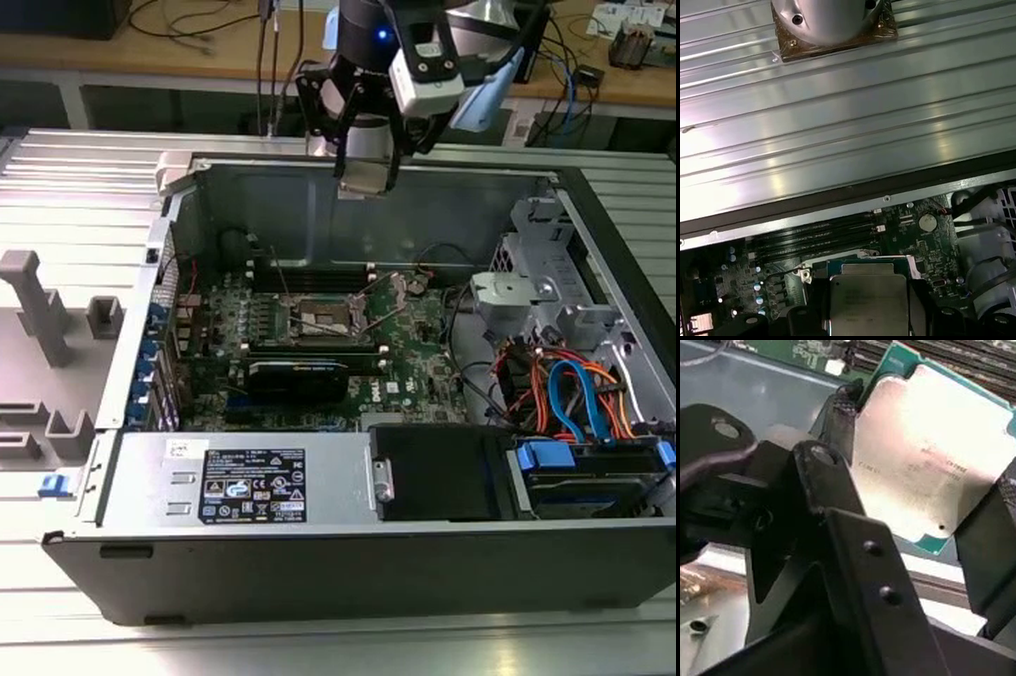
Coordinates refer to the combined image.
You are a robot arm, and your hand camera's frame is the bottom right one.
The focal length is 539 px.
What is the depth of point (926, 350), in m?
0.301
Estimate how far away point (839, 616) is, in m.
0.079
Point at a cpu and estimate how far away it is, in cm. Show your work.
Pixel: (944, 427)
Endpoints: (857, 415), (988, 489)
Span in the image = √((988 - 857)² + (489 - 415)²) = 150 px
Real span ≈ 4.3 cm
Depth = focal length × real span / span in the image = 539 × 4.3 / 150 = 15.5 cm
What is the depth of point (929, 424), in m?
0.146
